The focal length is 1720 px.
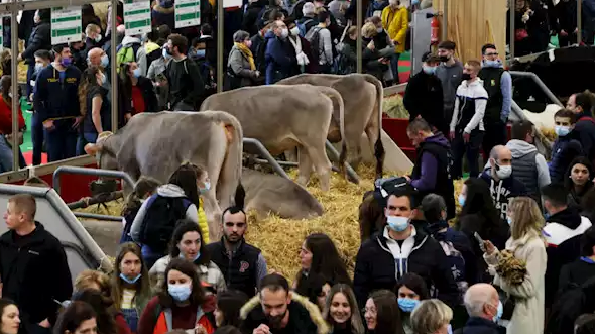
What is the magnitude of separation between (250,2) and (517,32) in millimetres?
4142

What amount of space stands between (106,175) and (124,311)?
4701 mm

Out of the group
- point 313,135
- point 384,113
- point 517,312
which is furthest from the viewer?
point 384,113

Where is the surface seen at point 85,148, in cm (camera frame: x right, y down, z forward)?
(-201, -17, 1630)

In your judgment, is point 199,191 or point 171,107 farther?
point 171,107

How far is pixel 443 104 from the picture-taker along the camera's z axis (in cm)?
1739

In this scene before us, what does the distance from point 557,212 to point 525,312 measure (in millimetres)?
923

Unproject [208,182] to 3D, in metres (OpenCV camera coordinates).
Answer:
(-0.73, 0.12, 14.05)

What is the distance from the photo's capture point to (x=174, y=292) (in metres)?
8.54

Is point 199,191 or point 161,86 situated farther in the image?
point 161,86

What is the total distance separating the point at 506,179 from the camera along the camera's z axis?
12.5 m

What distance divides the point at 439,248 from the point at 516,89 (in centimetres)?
1088

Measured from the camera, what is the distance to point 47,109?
17.2 meters

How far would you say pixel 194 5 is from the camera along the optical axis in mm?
18027

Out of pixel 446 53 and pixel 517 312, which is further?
pixel 446 53

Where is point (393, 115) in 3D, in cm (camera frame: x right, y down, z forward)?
(109, -58, 1958)

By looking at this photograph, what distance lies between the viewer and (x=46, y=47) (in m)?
21.7

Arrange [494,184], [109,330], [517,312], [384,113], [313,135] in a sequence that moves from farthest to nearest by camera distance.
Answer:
1. [384,113]
2. [313,135]
3. [494,184]
4. [517,312]
5. [109,330]

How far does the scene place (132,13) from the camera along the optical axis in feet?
55.9

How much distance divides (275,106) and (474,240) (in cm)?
628

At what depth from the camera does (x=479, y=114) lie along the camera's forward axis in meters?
16.6

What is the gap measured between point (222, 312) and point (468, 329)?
1.15m

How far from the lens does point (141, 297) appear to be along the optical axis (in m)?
9.57
